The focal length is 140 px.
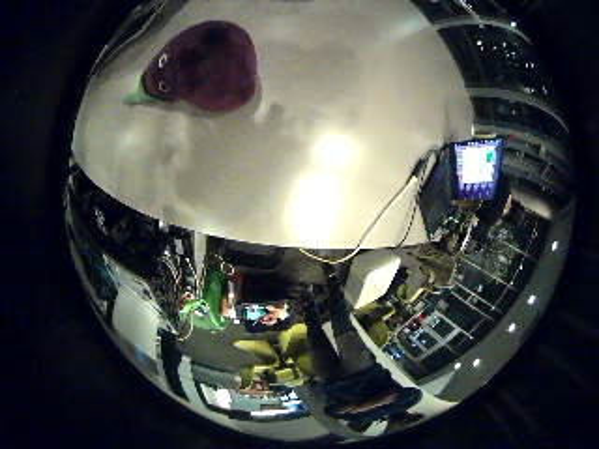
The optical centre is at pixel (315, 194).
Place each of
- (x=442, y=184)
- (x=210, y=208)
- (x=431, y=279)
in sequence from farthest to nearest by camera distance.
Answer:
1. (x=431, y=279)
2. (x=442, y=184)
3. (x=210, y=208)

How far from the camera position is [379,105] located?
229mm

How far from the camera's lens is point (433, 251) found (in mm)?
1050

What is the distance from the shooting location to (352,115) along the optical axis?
0.21 metres

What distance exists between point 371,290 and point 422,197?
1.28m

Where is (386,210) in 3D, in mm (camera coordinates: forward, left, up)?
(304, -159, -53)

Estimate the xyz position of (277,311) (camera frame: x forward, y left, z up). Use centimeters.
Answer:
(83.2, 30.8, -95.5)

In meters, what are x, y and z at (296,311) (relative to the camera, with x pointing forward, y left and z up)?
(1.150, 0.221, -1.291)

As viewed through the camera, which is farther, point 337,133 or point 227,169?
point 337,133

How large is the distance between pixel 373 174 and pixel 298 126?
0.551 feet

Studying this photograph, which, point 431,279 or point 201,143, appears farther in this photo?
point 431,279

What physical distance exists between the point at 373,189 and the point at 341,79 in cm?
21.1

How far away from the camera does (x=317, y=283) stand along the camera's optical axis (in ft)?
3.96

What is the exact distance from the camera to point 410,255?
121.5cm

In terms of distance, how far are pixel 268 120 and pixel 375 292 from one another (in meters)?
1.70

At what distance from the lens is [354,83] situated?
7.80 inches

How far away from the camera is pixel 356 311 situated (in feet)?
5.99

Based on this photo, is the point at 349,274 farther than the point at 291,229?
Yes

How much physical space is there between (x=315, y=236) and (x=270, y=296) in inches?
39.10

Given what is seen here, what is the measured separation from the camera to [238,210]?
0.585 ft

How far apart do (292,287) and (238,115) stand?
135.1cm

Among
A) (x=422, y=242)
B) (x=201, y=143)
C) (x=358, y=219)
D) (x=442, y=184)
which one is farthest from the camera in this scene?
(x=422, y=242)

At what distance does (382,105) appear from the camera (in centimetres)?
23.2
